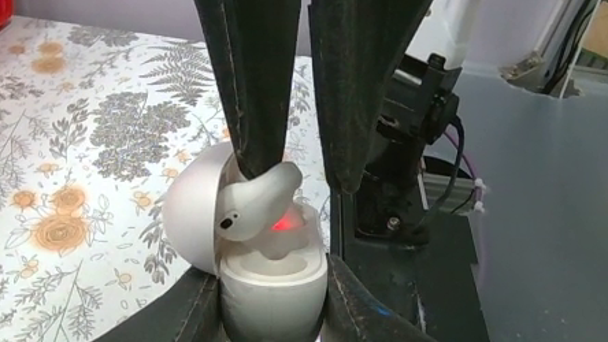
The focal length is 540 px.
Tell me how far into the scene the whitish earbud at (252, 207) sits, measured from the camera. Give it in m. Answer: 0.115 meters from the camera.
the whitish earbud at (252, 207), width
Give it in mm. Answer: Best guess: 11 millimeters.
